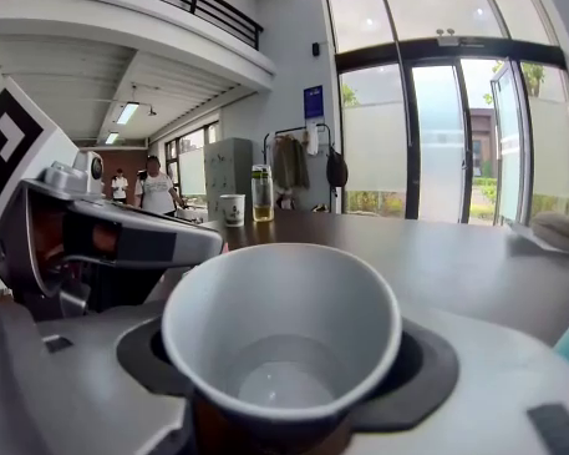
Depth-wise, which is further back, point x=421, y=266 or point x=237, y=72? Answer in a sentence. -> Of the two, point x=421, y=266 and point x=237, y=72, the farther is point x=237, y=72.
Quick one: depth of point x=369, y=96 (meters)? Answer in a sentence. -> The scene depth at point x=369, y=96 is 2.06 m.
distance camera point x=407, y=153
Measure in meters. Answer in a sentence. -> In camera coordinates, point x=407, y=153 has a depth of 1.99 m.
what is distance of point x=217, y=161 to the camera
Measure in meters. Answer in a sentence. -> From where the picture was taken, point x=217, y=161 is about 3.07 m away.
